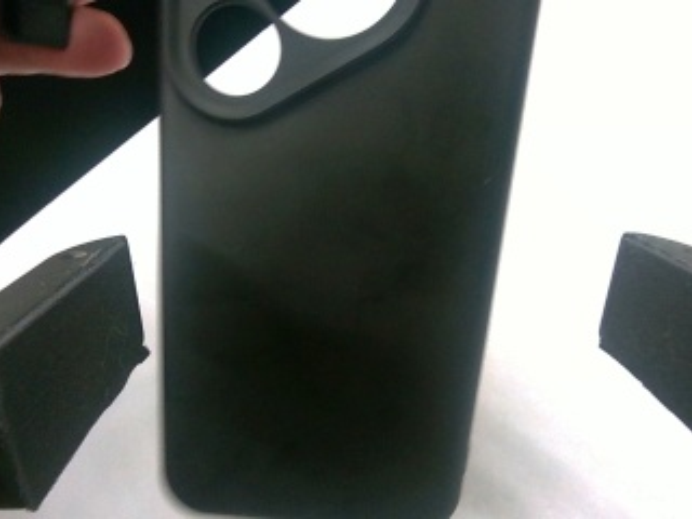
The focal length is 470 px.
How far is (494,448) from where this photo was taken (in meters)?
0.156

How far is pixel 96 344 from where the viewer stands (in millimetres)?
74

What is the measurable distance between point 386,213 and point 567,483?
4.18 inches

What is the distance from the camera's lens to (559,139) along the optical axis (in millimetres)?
231

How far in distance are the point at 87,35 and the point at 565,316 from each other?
17.4 cm

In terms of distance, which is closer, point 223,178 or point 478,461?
point 223,178

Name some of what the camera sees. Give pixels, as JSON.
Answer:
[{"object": "case", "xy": [334, 269]}]

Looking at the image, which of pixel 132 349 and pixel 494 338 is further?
pixel 494 338

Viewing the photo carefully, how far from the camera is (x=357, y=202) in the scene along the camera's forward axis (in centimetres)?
10.0

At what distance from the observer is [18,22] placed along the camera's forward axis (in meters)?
0.107

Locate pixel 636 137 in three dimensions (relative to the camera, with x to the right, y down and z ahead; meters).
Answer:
(0.132, -0.056, 0.215)

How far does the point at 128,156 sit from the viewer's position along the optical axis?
1.255ft

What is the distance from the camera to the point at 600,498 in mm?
139

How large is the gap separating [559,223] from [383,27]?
0.462 feet

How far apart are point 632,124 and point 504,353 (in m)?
0.132

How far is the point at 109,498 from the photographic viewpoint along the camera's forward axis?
0.645 ft

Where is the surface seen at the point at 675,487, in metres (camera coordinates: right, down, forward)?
(0.093, 0.064, 0.134)

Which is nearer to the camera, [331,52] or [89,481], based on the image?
[331,52]
